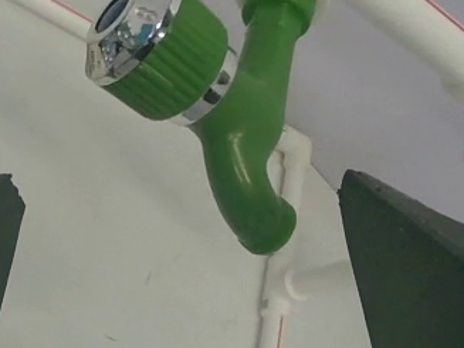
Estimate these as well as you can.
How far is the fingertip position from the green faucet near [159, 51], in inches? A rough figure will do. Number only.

2

